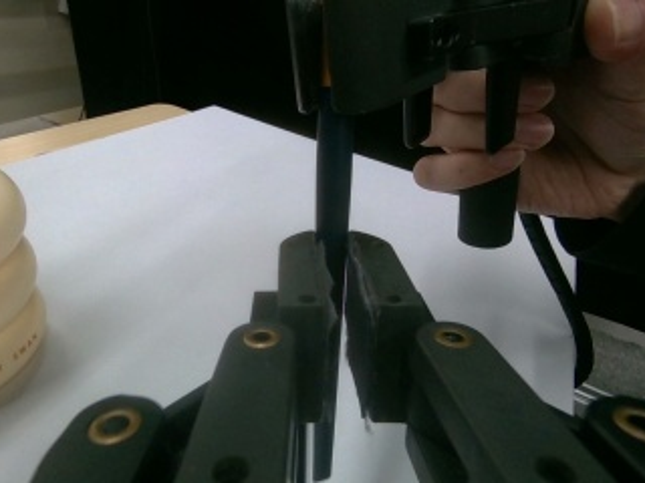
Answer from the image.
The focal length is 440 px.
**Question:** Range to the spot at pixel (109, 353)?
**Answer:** The depth is 0.238 m.

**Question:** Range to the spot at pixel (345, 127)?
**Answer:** The depth is 0.087 m.

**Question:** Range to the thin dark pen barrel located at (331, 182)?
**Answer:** The depth is 0.088 m.

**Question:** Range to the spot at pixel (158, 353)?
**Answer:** The depth is 0.246 m.

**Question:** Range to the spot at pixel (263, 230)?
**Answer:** The depth is 0.377 m.

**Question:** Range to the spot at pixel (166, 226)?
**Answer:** The depth is 0.355 m.

